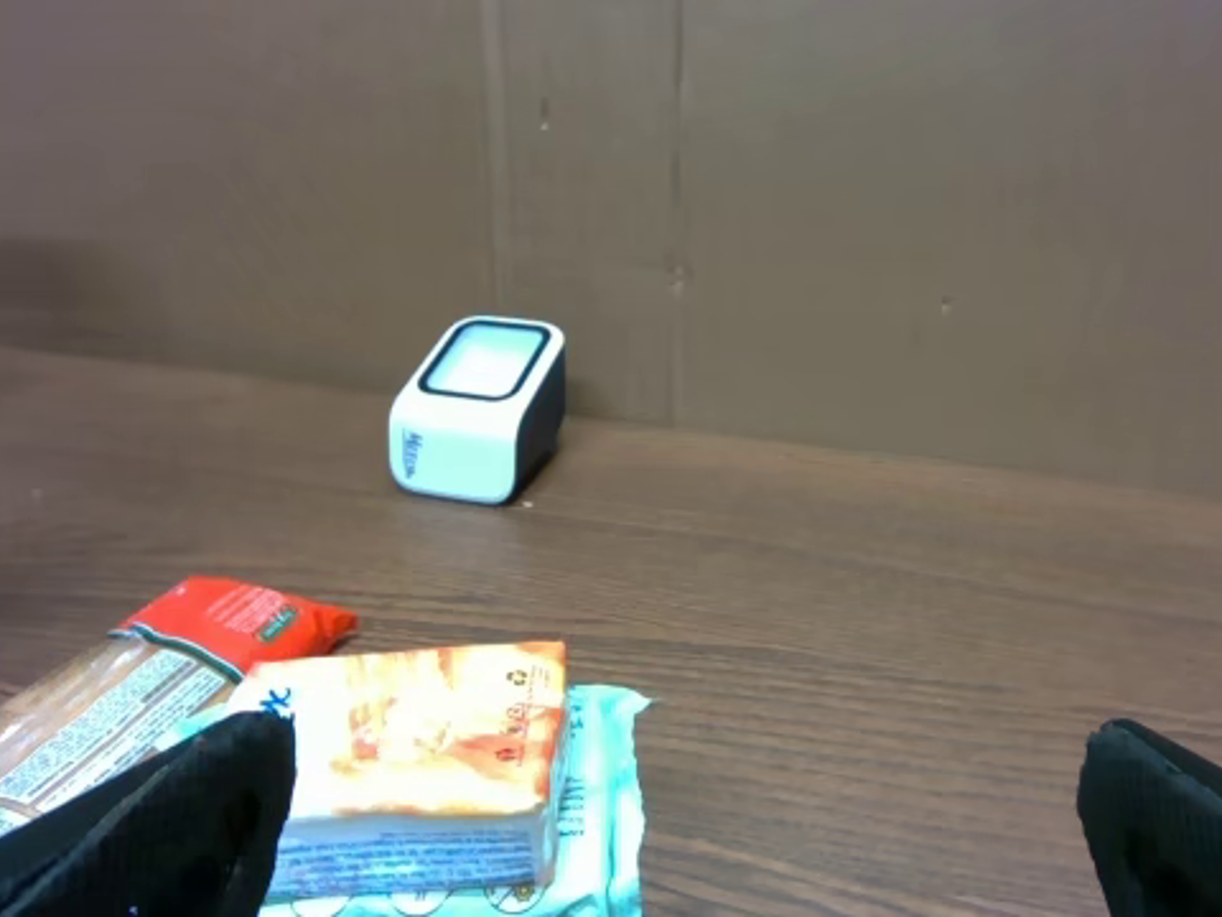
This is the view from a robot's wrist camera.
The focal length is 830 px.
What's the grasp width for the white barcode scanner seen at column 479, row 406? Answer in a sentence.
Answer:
The white barcode scanner seen at column 479, row 406 is approximately 11.5 cm in width.
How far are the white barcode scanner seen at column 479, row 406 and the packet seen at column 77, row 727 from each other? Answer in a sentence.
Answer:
The Euclidean distance from the white barcode scanner seen at column 479, row 406 to the packet seen at column 77, row 727 measures 27.2 cm.
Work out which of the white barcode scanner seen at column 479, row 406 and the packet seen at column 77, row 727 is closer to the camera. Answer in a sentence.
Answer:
In this photo, of the white barcode scanner seen at column 479, row 406 and the packet seen at column 77, row 727, the one closer to the camera is the packet.
